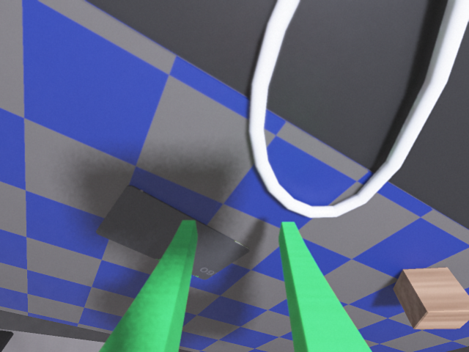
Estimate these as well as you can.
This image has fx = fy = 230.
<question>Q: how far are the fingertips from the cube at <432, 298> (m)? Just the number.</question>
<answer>0.135</answer>
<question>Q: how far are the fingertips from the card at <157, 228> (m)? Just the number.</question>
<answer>0.060</answer>
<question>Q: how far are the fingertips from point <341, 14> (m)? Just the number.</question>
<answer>0.089</answer>
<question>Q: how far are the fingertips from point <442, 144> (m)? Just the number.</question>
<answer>0.099</answer>
